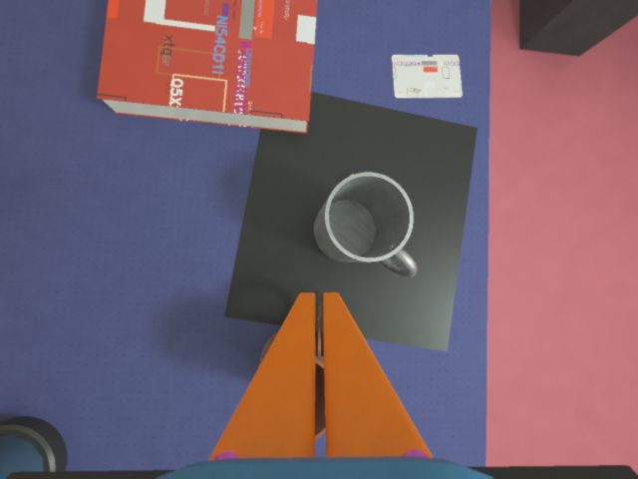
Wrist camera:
measured depth of the book near [210, 61]: 0.347 meters
lens-to-mug near [367, 223] distance: 0.382 meters
Euclidean the mug near [367, 223]–the card near [427, 76]: 0.199 meters
viewer distance to the card near [427, 76]: 0.406 meters
depth of the point at [312, 238]: 0.379 meters
the point at [180, 178] camera range: 0.370 meters
